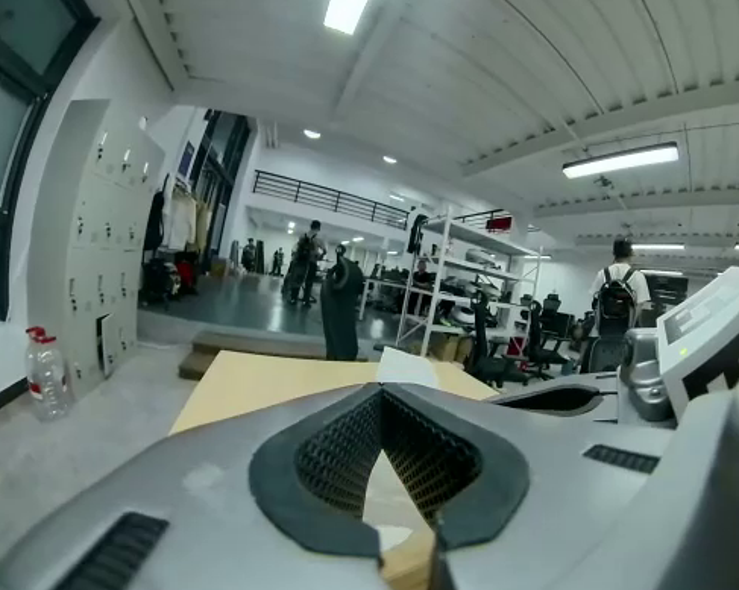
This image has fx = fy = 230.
Question: Let me know the depth of the spot at (248, 114). No need to be exact. Say it as you would aloud.
Answer: One hundred eighty-seven centimetres.

Question: Pick the farther one: the spot at (264, 144) or the spot at (498, 163).
Answer: The spot at (264, 144).

Question: From where the camera sits, does the spot at (553, 261) lie nearer than the spot at (176, 187)?
Answer: No.

